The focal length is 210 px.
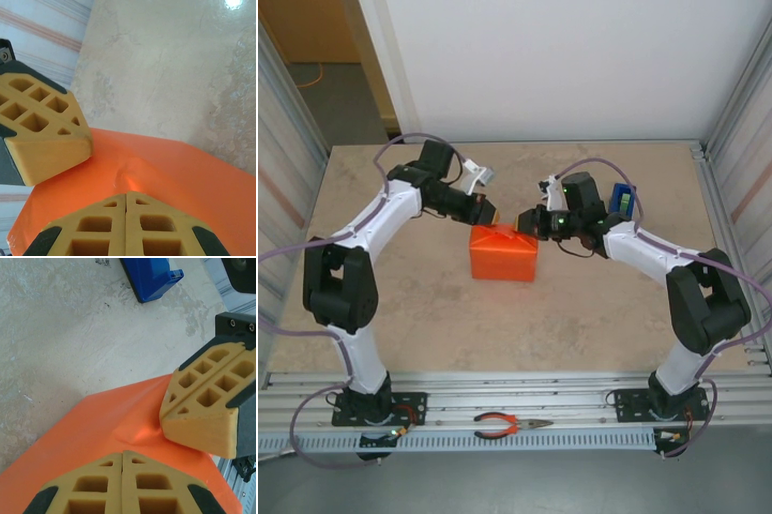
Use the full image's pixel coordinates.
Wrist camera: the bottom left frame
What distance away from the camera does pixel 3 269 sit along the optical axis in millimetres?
230

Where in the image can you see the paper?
(85,445)

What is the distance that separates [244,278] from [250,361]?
49 millimetres

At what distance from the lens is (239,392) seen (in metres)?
0.101

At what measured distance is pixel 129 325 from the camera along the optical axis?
33.8 cm

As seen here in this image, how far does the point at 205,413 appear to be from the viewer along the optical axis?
0.104 m

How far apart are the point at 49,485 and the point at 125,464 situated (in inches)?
1.07

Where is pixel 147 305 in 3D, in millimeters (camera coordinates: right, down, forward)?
(36, -145, 375)

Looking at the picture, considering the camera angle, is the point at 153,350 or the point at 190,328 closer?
the point at 153,350

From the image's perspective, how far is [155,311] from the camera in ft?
1.264

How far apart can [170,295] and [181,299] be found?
3.6 centimetres

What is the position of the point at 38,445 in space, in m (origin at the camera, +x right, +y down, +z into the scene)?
(-0.088, 0.058, 0.199)

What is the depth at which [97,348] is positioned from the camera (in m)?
0.293

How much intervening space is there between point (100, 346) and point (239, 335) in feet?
0.651

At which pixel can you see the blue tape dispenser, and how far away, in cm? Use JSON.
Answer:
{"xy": [151, 276], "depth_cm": 32.7}

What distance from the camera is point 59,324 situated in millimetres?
262

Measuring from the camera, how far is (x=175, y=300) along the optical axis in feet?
1.411

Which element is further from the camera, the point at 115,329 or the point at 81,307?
the point at 115,329

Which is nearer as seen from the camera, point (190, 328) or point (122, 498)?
point (122, 498)
